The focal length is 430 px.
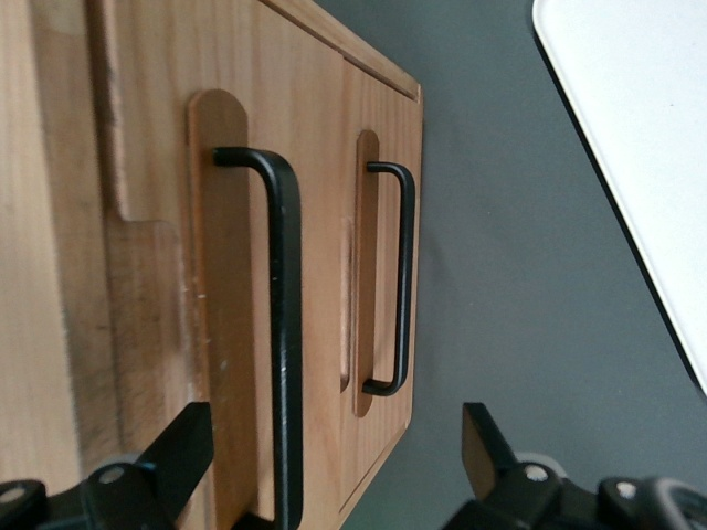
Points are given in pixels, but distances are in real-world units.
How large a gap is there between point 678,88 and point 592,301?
175mm

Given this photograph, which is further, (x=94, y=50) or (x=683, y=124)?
(x=683, y=124)

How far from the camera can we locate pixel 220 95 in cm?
16.3

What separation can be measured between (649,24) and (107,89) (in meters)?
0.37

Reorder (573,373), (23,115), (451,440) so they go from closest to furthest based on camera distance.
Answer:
(23,115)
(573,373)
(451,440)

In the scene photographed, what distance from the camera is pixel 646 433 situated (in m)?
0.36

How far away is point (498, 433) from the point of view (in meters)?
0.12

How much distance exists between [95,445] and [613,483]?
0.15 metres

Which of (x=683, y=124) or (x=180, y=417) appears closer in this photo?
(x=180, y=417)

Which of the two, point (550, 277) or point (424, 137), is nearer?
point (550, 277)

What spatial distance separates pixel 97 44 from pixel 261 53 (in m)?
0.08

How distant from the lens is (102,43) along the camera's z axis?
0.414ft

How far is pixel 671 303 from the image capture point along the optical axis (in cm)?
33.8

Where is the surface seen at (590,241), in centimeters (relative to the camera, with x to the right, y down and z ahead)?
(19.6, -2.0, 35.8)

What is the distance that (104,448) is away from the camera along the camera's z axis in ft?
0.45

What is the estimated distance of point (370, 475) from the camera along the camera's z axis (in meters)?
0.36

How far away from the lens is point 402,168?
0.29 metres

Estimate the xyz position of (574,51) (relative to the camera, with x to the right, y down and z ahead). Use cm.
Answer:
(17.4, -17.2, 33.9)

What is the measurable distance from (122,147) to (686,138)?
375mm

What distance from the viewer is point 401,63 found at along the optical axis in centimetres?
40.4

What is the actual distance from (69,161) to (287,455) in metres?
0.13

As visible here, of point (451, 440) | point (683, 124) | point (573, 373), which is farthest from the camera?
point (451, 440)

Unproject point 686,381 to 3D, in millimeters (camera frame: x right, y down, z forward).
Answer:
(267, 95, 343)
